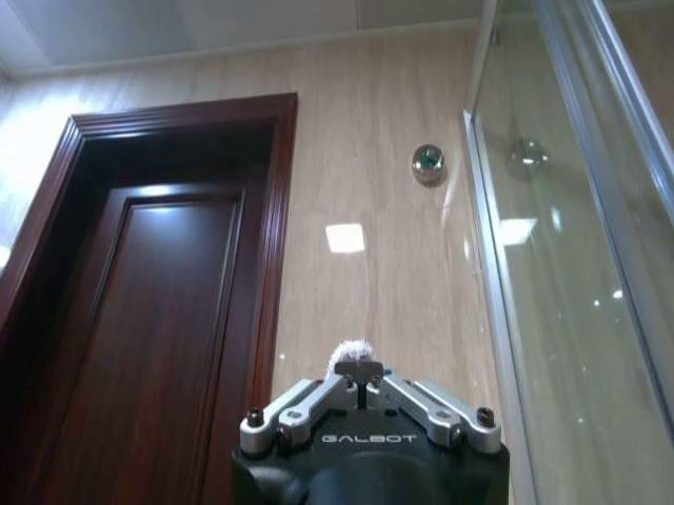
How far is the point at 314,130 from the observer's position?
1.066 m

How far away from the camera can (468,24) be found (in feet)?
3.879

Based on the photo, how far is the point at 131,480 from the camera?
2.698 feet

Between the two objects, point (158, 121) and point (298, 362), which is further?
point (158, 121)

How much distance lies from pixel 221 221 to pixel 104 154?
1.572 ft

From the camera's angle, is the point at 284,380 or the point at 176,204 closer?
the point at 284,380

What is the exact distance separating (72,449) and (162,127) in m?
0.752

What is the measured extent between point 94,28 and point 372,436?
5.164 feet

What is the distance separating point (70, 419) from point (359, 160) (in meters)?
0.967

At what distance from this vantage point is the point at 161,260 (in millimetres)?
1054

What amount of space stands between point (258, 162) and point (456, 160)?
0.650m

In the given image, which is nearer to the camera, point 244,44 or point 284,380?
point 284,380

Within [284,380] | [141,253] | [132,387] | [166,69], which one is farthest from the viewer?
[166,69]

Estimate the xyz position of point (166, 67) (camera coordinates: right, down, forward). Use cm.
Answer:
(-66.4, -54.3, 125.6)

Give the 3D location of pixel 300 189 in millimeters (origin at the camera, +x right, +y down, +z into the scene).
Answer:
(-122, -152, 985)

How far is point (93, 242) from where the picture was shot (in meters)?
1.101

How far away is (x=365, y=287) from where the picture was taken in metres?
0.848

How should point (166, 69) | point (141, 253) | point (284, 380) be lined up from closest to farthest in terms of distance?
point (284, 380) < point (141, 253) < point (166, 69)

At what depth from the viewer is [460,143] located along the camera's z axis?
0.993 metres

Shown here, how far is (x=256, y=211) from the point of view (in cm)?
109.0

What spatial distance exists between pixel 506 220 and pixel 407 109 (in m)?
0.418

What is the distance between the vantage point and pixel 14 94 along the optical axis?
1.278m

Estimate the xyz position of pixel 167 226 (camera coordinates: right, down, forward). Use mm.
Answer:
(-576, -80, 1102)
